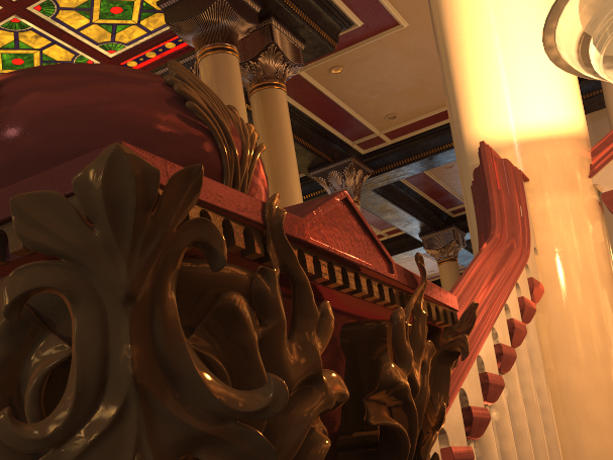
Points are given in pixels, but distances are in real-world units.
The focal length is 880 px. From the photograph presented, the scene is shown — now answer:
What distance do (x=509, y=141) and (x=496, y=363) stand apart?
2.78 feet

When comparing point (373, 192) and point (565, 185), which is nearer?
point (565, 185)

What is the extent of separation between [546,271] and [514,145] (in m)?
0.34

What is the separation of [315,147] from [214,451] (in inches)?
446

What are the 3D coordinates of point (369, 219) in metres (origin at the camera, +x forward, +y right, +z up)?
(15.40, 1.06, 0.16)

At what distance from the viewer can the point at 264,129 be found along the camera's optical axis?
28.2 ft

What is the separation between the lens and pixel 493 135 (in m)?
2.33

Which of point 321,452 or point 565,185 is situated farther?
point 565,185

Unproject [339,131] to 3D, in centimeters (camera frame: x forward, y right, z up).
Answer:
(1197, 41, 124)

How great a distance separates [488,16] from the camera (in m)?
2.41

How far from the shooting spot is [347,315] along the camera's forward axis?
0.68 meters

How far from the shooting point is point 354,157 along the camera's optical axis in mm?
11965

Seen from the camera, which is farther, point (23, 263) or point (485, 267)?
point (485, 267)

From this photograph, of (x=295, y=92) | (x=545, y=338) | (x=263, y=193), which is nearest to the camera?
(x=263, y=193)

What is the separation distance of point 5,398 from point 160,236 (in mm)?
122

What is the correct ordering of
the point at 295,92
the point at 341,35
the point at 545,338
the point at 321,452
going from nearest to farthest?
the point at 321,452, the point at 545,338, the point at 341,35, the point at 295,92

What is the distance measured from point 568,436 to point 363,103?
9.48 meters

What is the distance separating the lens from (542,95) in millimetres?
2321

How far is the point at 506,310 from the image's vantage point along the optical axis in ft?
5.91

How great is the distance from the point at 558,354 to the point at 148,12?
24.3ft

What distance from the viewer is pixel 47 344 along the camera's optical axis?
17.8 inches

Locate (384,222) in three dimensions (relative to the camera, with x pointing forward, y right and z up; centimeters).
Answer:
(1568, 135, 11)

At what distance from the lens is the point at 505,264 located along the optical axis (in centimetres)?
191
